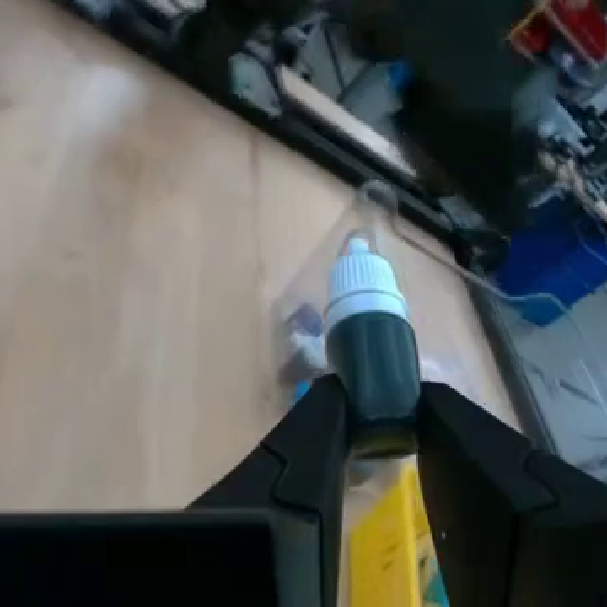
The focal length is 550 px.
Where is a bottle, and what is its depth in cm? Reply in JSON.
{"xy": [371, 338], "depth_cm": 10.6}
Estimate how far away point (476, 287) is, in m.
0.649
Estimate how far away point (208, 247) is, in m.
0.376
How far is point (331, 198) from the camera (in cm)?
54.9
